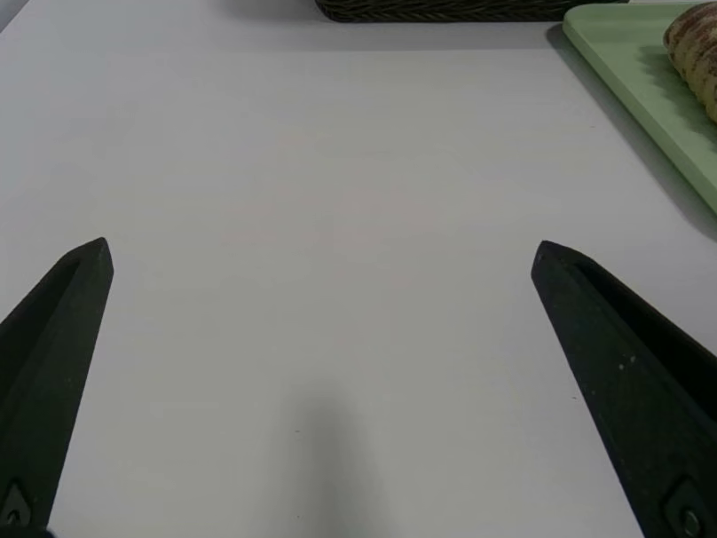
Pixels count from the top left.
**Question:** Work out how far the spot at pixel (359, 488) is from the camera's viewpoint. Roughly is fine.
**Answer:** 18 centimeters.

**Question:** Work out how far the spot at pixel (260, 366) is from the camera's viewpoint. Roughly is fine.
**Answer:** 21 centimeters.

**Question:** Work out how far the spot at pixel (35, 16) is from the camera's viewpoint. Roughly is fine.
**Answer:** 43 centimeters.

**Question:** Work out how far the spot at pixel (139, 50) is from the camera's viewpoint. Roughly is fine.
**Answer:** 39 centimeters.

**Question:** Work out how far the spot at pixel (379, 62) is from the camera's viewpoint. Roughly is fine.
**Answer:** 39 centimeters.

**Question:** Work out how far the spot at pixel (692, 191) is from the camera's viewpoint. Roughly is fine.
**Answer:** 31 centimeters.

